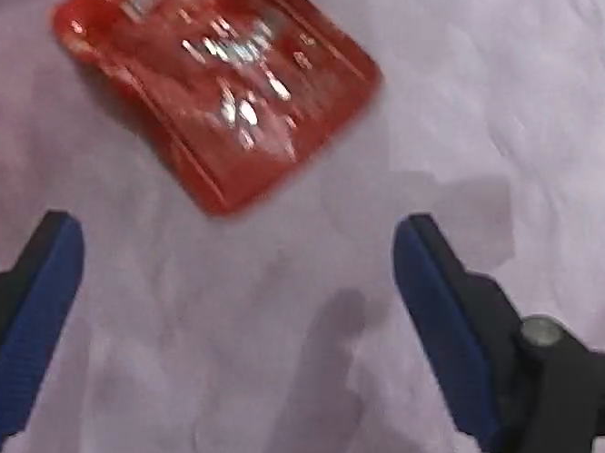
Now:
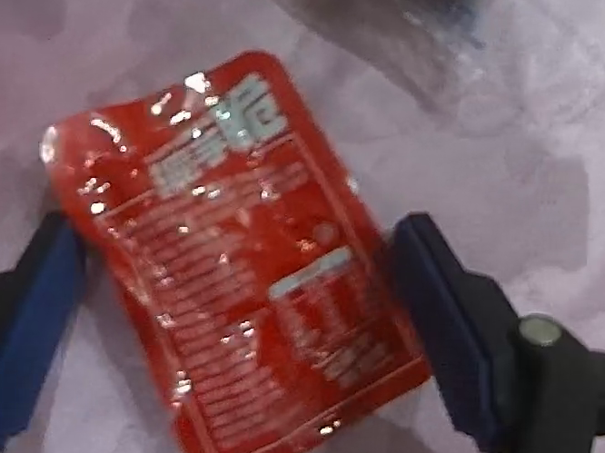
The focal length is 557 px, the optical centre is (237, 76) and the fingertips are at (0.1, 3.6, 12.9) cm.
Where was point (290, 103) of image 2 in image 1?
out of view
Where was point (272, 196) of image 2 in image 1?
out of view
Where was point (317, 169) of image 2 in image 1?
out of view
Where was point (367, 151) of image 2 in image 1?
out of view
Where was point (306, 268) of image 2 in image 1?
[249, 31]
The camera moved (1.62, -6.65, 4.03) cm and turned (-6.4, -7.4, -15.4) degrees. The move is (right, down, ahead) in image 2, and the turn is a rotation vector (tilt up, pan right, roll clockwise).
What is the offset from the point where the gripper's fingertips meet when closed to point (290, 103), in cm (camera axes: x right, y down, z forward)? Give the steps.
Match in image 1: out of view, so can't triangulate
Estimated depth ≈ 12.3 cm
Right of the camera = (x - centre x) * depth / focal length = (290 - 237) * 12.3 / 557 = 1.2 cm
Down from the camera = (y - centre y) * depth / focal length = (103 - 76) * 12.3 / 557 = 0.6 cm
From the fingertips = (right, down, depth) - fingertips = (1.2, 0.6, 12.3) - (0.1, 3.6, 12.9) = (1.1, -3.0, -0.6) cm
Would the fingertips close on that exact spot? no
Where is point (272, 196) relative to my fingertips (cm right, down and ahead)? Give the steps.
Match in image 1: out of view, so can't triangulate
Estimated depth ≈ 11.5 cm
Right of the camera = (x - centre x) * depth / focal length = (272 - 237) * 11.5 / 557 = 0.7 cm
Down from the camera = (y - centre y) * depth / focal length = (196 - 76) * 11.5 / 557 = 2.5 cm
From the fingertips = (right, down, depth) - fingertips = (0.7, 2.5, 11.5) - (0.1, 3.6, 12.9) = (0.6, -1.1, -1.4) cm
Would the fingertips close on that exact spot? maybe
